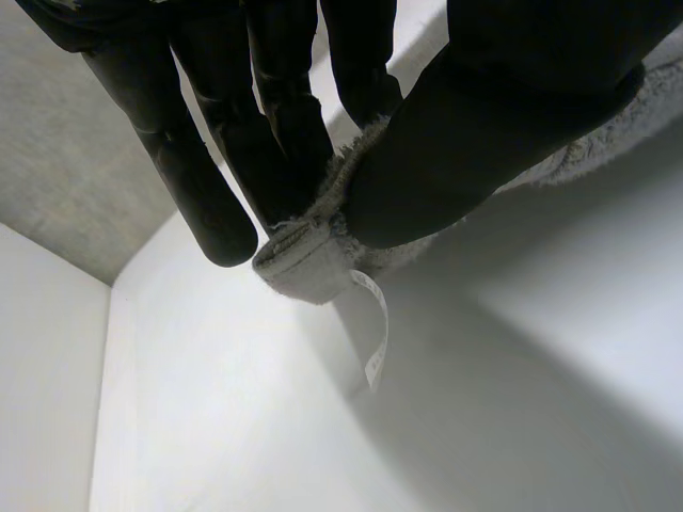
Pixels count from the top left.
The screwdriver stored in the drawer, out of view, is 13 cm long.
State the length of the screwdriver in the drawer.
13 cm
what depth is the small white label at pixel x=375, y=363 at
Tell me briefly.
Somewhere near 23.6cm.
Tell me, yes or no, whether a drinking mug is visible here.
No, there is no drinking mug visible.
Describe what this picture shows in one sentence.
Black robotic fingers are holding a fuzzy grey cloth with a thin white tag hanging from it, above a smooth white surface.
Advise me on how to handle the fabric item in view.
Pinch it firmly by its thick folded edge, without tugging on the thin tag.
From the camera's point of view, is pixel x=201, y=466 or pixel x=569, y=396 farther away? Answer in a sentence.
Pixel x=201, y=466 is the farther one.
